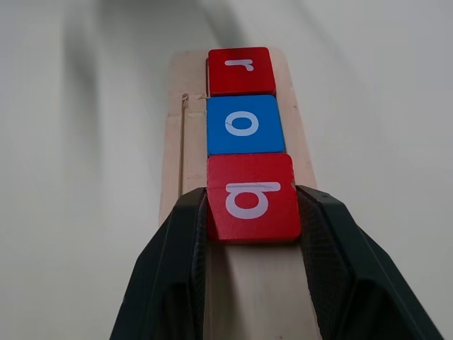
[request] With respect to the red letter block seen at (x=252, y=196), what is the relative position of the blue block seen at (x=244, y=125) along the camera's left/right, up/down and forward/back axes?
[reply] Left 0cm, up 3cm, forward 2cm.
[request] Does the width of the red letter block seen at (x=252, y=196) exceed 1.4cm?
[reply] Yes.
